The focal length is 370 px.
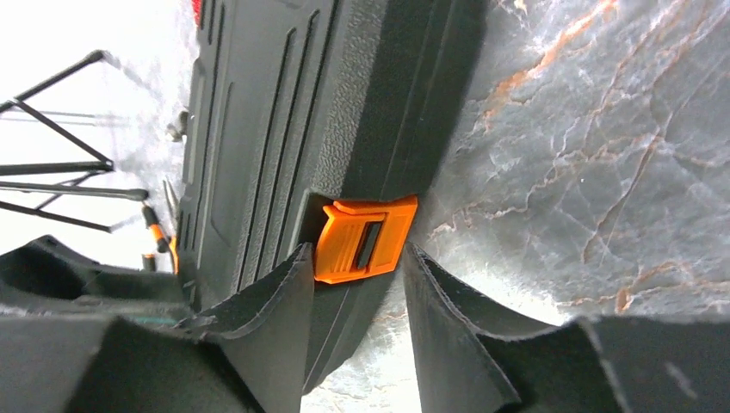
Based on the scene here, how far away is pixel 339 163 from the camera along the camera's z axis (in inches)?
5.24

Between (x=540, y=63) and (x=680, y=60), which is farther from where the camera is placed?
(x=540, y=63)

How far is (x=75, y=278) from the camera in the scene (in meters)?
0.255

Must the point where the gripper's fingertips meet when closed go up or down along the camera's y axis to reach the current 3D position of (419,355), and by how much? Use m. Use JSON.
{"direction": "down", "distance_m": 0.027}

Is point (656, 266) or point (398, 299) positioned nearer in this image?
point (656, 266)

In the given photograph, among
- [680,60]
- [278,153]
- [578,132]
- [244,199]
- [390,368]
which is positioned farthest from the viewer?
[390,368]

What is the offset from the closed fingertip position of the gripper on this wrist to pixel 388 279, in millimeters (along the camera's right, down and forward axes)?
(14, 20, 45)

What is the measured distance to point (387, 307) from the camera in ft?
0.675

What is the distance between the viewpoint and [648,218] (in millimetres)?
119

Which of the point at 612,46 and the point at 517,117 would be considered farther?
the point at 517,117

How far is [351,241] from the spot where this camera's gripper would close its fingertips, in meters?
0.005

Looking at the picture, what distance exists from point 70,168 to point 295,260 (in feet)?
2.304

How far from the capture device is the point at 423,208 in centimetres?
18.3

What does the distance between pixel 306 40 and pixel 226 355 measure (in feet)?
0.392

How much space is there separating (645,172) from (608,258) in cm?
3.1

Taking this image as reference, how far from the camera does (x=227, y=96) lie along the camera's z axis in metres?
0.194

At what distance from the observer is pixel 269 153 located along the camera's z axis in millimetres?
162

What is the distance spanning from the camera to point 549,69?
0.136 meters

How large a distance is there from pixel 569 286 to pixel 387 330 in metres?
0.102

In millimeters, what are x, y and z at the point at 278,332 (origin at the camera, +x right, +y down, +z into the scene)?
(-18, 27, 80)

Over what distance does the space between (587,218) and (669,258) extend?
0.026 m

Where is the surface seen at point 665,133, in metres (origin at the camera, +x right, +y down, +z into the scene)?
(0.094, -0.023, 0.114)

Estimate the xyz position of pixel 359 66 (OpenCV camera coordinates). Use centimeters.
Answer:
(-0.1, -4.7, 12.3)

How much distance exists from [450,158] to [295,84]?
76mm

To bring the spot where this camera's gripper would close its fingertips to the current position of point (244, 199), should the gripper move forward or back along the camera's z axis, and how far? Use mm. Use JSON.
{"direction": "forward", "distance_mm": 31}

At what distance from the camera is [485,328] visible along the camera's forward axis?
0.222ft

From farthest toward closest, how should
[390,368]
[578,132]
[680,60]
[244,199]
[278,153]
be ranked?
1. [390,368]
2. [244,199]
3. [278,153]
4. [578,132]
5. [680,60]
